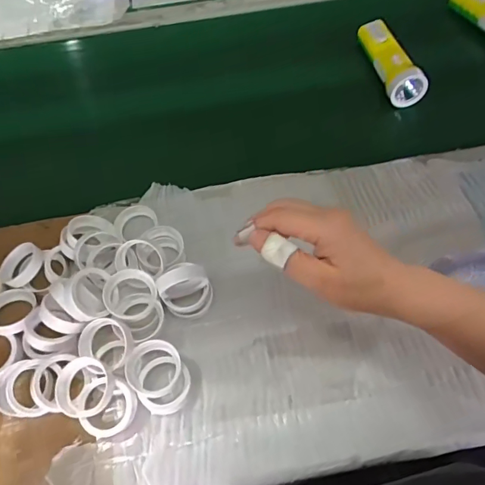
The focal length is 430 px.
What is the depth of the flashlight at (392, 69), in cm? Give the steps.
Endpoints: (372, 21), (415, 104)
Actual size ≈ 14.1 cm
Size in the image = √((415 - 372)² + (104 - 21)²) = 93 px
Distance = focal length · actual size / size in the image = 430 · 14.1 / 93 = 65.2 cm
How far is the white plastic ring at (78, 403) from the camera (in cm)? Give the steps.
Endpoints: (83, 356), (83, 417)
Actual size ≈ 5.9 cm
Size in the image = 417 - 356 = 61 px
Distance = focal length · actual size / size in the image = 430 · 5.9 / 61 = 41.6 cm
